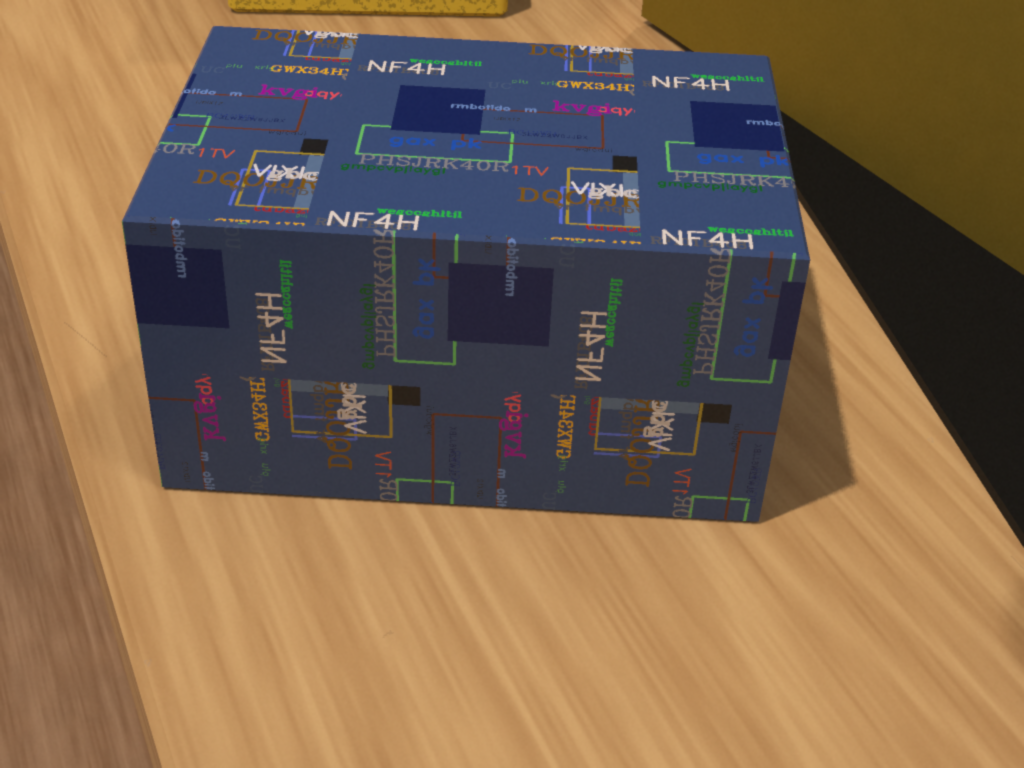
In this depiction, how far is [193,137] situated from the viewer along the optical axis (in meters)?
0.282

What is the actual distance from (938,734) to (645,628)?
0.055 meters

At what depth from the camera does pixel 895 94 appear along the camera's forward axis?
389 millimetres

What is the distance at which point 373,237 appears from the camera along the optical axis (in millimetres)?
260

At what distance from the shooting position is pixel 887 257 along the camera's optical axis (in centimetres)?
37.3

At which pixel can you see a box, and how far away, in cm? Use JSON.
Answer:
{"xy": [469, 273], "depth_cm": 26.4}

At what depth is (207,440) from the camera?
291 millimetres

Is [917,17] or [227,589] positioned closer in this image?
[227,589]

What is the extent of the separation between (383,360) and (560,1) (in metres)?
0.250

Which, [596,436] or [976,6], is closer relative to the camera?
[596,436]

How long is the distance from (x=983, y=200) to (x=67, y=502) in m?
1.093

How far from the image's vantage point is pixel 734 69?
31.3cm

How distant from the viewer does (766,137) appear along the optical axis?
291mm

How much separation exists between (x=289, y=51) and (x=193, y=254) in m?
0.068

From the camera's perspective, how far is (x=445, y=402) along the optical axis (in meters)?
0.282

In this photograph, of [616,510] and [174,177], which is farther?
[616,510]

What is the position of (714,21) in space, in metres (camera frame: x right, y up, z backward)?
(0.061, 0.110, -0.446)

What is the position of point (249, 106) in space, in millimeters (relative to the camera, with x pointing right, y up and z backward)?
(-52, 55, -292)
